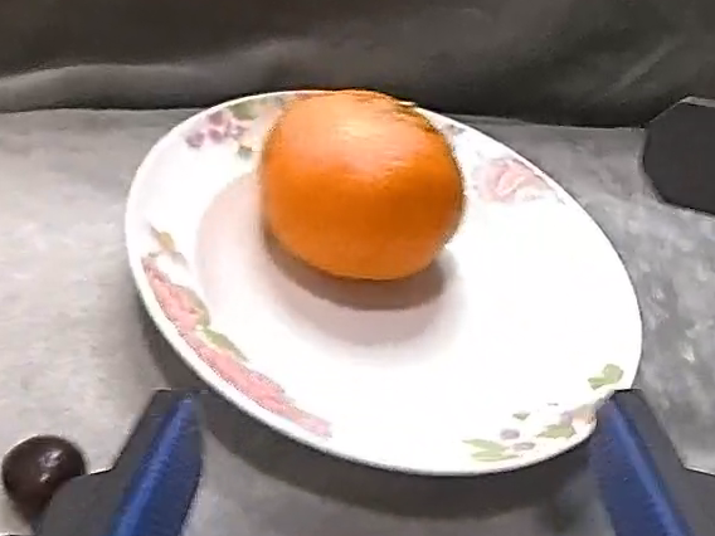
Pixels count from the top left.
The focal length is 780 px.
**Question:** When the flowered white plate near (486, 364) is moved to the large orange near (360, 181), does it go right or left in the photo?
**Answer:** left

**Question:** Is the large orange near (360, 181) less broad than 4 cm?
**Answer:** No.

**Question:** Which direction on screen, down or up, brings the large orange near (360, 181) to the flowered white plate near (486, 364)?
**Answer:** down

